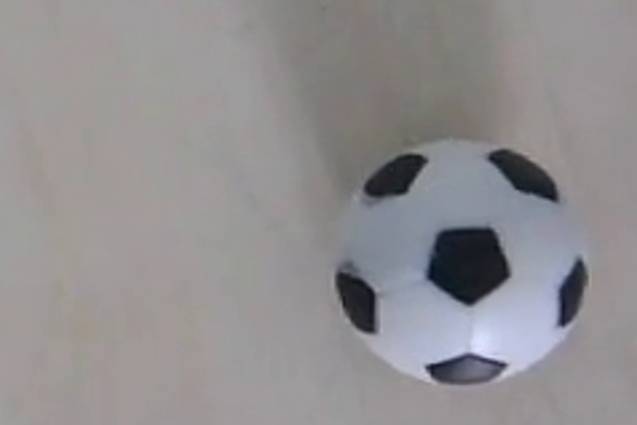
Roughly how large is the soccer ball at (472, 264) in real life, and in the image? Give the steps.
True size ~ 3.2 cm
Opposite edges: (341, 249), (586, 277)
Size in pixels = sqrt((586 - 341)**2 + (277 - 249)**2) = 247 px
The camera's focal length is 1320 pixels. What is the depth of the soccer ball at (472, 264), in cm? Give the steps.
Depth = focal length * true size / size in pixels = 1320 * 3.2 / 247 = 17.1 cm
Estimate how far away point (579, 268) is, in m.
0.176
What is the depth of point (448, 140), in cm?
20.3
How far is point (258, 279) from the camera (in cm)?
20.9
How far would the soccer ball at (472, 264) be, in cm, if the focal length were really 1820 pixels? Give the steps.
Depth = focal length * true size / size in pixels = 1820 * 3.2 / 247 = 23.6 cm
